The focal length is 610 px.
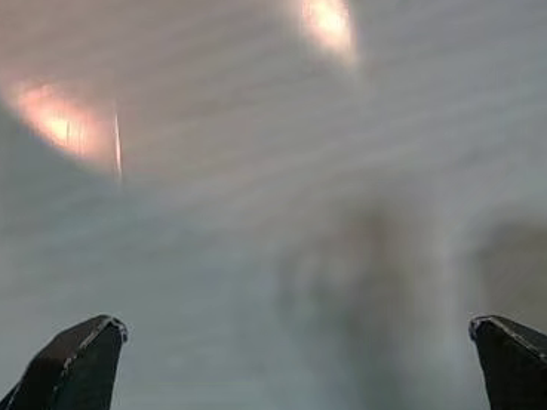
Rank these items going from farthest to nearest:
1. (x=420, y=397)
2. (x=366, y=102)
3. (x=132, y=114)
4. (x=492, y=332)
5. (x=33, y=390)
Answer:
(x=132, y=114) → (x=366, y=102) → (x=420, y=397) → (x=492, y=332) → (x=33, y=390)

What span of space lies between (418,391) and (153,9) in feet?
1.870

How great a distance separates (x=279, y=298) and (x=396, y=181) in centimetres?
15.9

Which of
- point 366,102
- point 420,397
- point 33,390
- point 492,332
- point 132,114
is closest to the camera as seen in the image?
point 33,390

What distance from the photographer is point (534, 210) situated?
20.89 inches

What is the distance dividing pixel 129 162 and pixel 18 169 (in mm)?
173

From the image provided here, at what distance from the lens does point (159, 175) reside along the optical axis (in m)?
0.681

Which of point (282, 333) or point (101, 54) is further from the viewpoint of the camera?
point (101, 54)

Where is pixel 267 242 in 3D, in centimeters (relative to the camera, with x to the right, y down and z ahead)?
(-0.7, 3.7, 60.6)

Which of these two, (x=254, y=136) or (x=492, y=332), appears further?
(x=254, y=136)

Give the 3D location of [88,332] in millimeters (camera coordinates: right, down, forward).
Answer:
(-30, 21, 97)

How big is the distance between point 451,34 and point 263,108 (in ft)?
0.672

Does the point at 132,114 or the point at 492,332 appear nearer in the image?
the point at 492,332

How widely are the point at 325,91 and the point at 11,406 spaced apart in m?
0.591

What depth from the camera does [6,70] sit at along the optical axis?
0.834 m

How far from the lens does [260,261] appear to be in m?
0.602

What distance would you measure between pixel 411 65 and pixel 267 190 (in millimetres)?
191

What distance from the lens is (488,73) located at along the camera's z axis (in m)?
0.589

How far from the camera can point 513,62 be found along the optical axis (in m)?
0.584

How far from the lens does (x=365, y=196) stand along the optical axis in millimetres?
587

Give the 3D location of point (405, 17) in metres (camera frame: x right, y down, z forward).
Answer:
(0.136, -0.195, 0.643)

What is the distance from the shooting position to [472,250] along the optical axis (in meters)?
0.538

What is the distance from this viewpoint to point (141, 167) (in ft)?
2.282
